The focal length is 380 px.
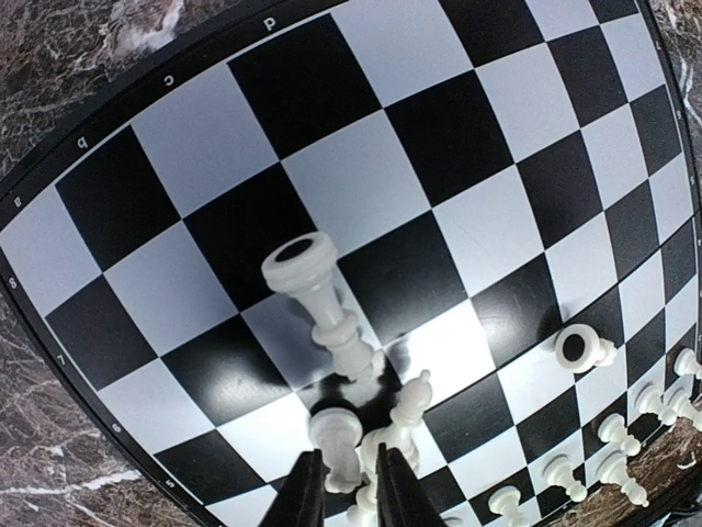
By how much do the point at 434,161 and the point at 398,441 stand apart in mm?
92

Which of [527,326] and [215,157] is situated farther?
[527,326]

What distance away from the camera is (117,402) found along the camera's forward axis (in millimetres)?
109

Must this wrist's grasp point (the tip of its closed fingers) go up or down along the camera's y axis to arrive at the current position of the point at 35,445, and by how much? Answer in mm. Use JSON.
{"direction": "down", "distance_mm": 35}

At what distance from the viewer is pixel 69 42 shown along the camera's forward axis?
91 mm

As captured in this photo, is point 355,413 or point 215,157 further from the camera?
point 355,413

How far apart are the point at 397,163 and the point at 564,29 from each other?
0.080 m

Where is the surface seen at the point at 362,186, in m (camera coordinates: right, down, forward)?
(0.006, -0.022, 0.102)

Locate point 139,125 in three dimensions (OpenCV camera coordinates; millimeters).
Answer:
(-56, -38, 89)

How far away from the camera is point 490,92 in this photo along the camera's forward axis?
0.099 m

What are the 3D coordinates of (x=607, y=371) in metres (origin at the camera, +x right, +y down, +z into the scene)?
(0.118, 0.047, 0.134)

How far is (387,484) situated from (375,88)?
0.098 m

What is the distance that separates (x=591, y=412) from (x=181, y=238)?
0.183m

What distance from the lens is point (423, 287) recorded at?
112mm

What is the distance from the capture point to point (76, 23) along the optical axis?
90 millimetres

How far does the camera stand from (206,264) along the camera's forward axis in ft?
0.334

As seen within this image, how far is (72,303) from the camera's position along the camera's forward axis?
9.9 cm

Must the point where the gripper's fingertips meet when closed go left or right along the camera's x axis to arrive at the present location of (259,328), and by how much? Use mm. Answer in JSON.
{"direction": "left", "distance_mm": 27}

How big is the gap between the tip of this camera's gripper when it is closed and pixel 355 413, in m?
0.028

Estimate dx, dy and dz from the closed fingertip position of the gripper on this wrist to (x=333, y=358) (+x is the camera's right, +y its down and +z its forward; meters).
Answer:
(-0.005, -0.028, 0.012)

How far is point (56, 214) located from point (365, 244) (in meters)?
0.095

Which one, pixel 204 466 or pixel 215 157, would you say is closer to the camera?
pixel 215 157

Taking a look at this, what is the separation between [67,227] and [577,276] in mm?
172

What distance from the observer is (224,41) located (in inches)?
3.40

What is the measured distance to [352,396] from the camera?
11.8 cm
